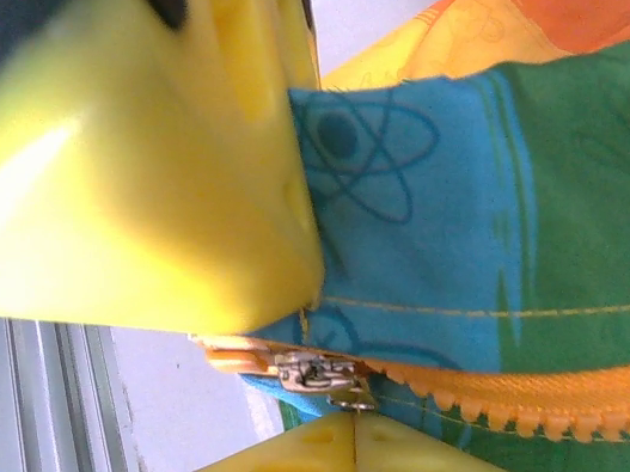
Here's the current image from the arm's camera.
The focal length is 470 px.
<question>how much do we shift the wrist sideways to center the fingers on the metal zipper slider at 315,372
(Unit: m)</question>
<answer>left 0.007</answer>
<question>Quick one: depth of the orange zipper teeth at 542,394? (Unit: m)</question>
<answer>0.075</answer>
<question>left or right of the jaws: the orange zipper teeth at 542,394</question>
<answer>right</answer>
